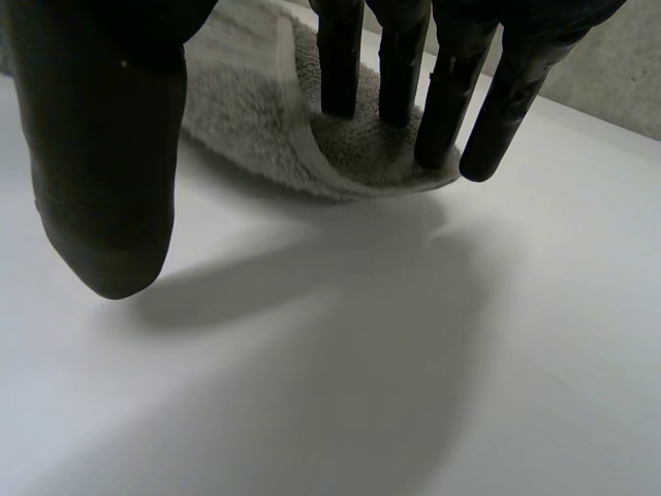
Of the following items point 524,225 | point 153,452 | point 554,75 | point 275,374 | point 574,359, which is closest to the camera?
point 153,452

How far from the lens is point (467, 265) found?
0.258m

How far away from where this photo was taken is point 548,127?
0.451 metres

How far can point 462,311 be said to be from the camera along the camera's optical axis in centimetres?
22.9

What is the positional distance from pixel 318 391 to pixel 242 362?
0.122 ft

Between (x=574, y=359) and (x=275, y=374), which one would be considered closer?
(x=275, y=374)

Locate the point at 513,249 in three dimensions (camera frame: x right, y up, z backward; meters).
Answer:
(0.127, -0.003, -0.275)

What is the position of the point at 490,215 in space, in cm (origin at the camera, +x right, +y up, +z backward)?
(12.0, 2.1, -29.9)

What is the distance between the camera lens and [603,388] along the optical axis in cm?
20.9

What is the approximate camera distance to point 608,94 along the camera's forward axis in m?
0.532

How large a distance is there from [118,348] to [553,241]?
0.280m

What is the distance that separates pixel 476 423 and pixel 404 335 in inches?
2.04

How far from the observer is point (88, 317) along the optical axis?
7.42 inches

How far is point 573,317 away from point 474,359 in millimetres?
80

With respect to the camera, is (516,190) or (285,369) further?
(516,190)

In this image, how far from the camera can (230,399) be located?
0.566 feet

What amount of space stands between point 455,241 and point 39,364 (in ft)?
0.777

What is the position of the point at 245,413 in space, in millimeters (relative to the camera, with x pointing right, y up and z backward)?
(-34, -70, -168)

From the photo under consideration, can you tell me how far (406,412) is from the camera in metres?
0.181

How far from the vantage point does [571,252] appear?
0.283 metres

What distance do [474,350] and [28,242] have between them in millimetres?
244

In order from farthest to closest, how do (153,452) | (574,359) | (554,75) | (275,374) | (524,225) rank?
1. (554,75)
2. (524,225)
3. (574,359)
4. (275,374)
5. (153,452)

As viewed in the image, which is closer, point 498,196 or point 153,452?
point 153,452
